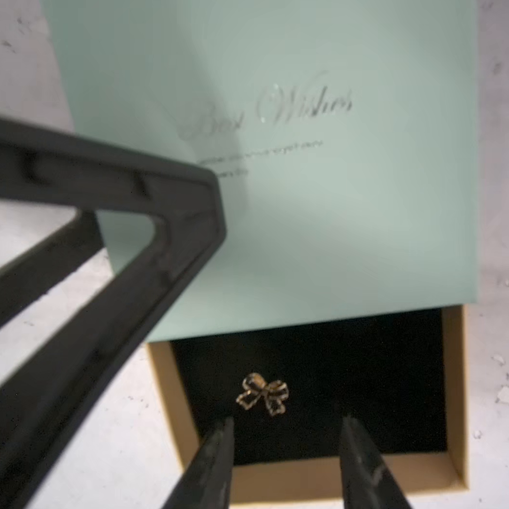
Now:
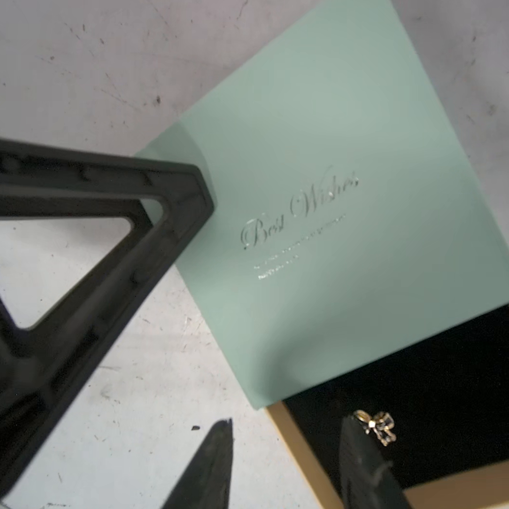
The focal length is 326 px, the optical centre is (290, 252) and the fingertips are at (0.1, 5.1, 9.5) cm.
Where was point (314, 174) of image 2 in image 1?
[301, 76]
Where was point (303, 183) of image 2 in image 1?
[284, 81]
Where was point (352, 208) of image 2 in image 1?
[332, 137]
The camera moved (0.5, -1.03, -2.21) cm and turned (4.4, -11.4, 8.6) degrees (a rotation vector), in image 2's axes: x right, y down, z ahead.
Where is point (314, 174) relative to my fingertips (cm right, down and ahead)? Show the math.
Match in image 1: (301, 76)
Lens distortion: small
Corrected for the turn = (301, 76) rotated by (-4.4, 11.4, -8.6) degrees = (341, 100)
Parallax in y = 100 - 174 = -74 px
Pixels from centre = 100 - 252 = -152 px
Depth = (focal length * move down - pixels from centre * move ahead) / parallax = (326 * (-1.03) - (-152) * (-2.21)) / (-74) = (-335.78 - 335.92) / (-74) = -671.7 / (-74) = 9.1 cm
Right of the camera ~ 0.7 cm
Down from the camera ~ -2.0 cm
Offset = (right, down, depth) - fingertips = (0.7, -2.0, 9.1) - (0.1, 5.1, 9.5) = (0.6, -7.1, -0.4) cm
Would closing now pinch that exact spot? no
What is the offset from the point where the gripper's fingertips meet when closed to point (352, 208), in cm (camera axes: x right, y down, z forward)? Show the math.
Match in image 1: (332, 137)
Lens distortion: small
Corrected for the turn = (332, 137) rotated by (-4.4, 11.4, -8.6) degrees = (382, 150)
Parallax in y = 150 - 208 = -58 px
Pixels from centre = 150 - 252 = -102 px
Depth = (focal length * move down - pixels from centre * move ahead) / parallax = (326 * (-1.03) - (-102) * (-2.21)) / (-58) = (-335.78 - 225.42) / (-58) = -561.2 / (-58) = 9.7 cm
Right of the camera = (x - centre x) * depth / focal length = (352 - 290) * 9.7 / 326 = 1.8 cm
Down from the camera = (y - centre y) * depth / focal length = (208 - 252) * 9.7 / 326 = -1.3 cm
Offset = (right, down, depth) - fingertips = (1.8, -1.3, 9.7) - (0.1, 5.1, 9.5) = (1.7, -6.4, 0.2) cm
Would closing now pinch that exact spot? no
